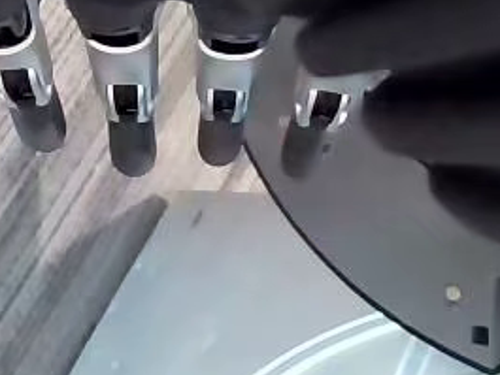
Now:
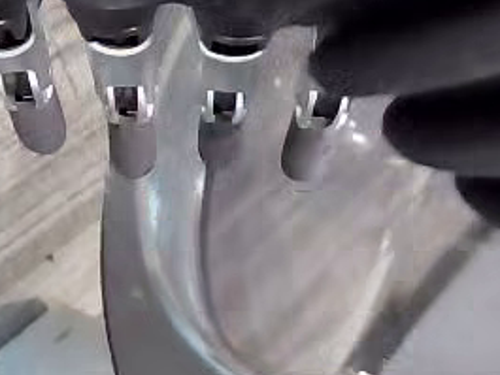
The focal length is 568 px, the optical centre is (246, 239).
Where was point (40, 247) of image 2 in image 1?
hidden
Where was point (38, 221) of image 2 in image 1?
hidden
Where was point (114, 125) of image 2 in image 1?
on the gripper
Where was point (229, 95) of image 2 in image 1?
on the gripper
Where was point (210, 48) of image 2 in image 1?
on the gripper
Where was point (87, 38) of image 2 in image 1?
on the gripper
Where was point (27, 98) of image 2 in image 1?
on the gripper
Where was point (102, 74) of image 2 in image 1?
on the gripper
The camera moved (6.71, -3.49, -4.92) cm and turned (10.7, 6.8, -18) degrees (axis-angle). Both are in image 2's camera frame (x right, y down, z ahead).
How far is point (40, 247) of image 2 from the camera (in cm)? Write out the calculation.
Match in image 1: hidden, so can't triangulate
Depth by eye ≈ 63.0 cm
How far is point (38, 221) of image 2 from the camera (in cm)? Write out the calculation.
Match in image 1: hidden, so can't triangulate
Depth by eye ≈ 62.3 cm
